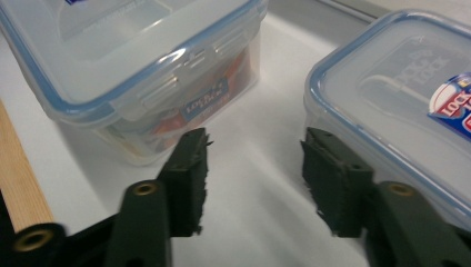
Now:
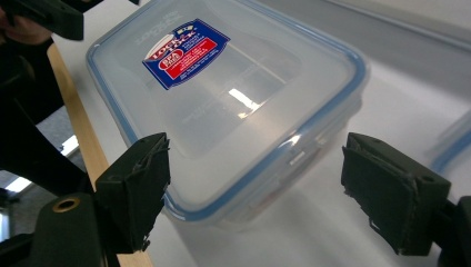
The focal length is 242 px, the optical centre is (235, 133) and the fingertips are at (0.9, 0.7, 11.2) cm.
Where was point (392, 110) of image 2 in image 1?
[299, 62]
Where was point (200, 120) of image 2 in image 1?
[96, 32]
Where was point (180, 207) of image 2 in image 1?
[66, 102]
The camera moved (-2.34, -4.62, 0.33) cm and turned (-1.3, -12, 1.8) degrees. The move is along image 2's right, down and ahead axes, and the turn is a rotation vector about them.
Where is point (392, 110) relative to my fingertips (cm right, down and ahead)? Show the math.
In image 1: (299, 62)
Lens distortion: small
Without the rotation = (299, 62) rotated by (1.3, 12, -1.8) degrees = (355, 47)
Parallax in y = 47 - 110 = -63 px
Pixels from centre = 47 - 133 = -86 px
Depth = (focal length * move down - pixels from centre * move ahead) / parallax = (242 * (-4.62) - (-86) * 0.33) / (-63) = (-1118.04 - (-28.38)) / (-63) = -1089.66 / (-63) = 17.3 cm
Right of the camera: about 11.4 cm
Down from the camera: about -1.6 cm
Offset = (right, down, depth) - fingertips = (11.4, -1.6, 17.3) - (0.9, 0.7, 11.2) = (10.5, -2.3, 6.1) cm
Between the fingers? no
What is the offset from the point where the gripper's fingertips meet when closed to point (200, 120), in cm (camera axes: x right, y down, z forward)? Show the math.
In image 1: (96, 32)
Lens distortion: small
Without the rotation = (96, 32) rotated by (1.3, 12, -1.8) degrees = (153, 38)
Parallax in y = 38 - 120 = -82 px
Pixels from centre = 38 - 133 = -95 px
Depth = (focal length * move down - pixels from centre * move ahead) / parallax = (242 * (-4.62) - (-95) * 0.33) / (-82) = (-1118.04 - (-31.35)) / (-82) = -1086.69 / (-82) = 13.3 cm
Right of the camera = (x - centre x) * depth / focal length = (200 - 235) * 13.3 / 242 = -1.9 cm
Down from the camera = (y - centre y) * depth / focal length = (120 - 133) * 13.3 / 242 = -0.7 cm
Offset = (right, down, depth) - fingertips = (-1.9, -0.7, 13.3) - (0.9, 0.7, 11.2) = (-2.8, -1.4, 2.1) cm
Between the fingers? no
